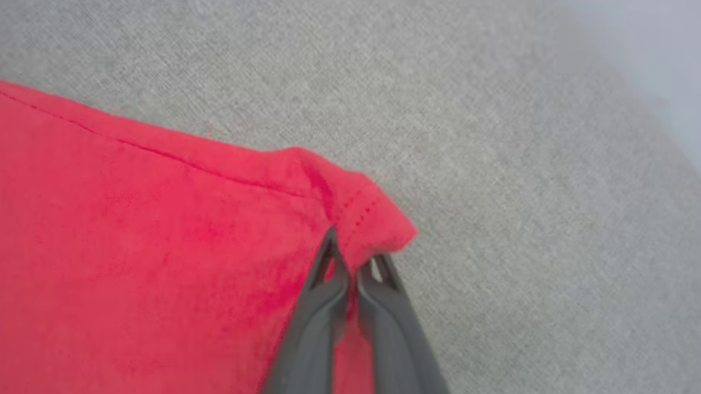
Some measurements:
Q: Which has the larger distance to the camera, pixel column 423, row 61 or pixel column 0, row 270?
A: Pixel column 423, row 61
Q: Depth estimate for pixel column 479, row 248, please. A rough figure will do.
A: Around 21 cm
Q: Please determine how far apart pixel column 546, row 172 and pixel column 535, row 226 are. A rough figure will do.
A: Around 4 cm
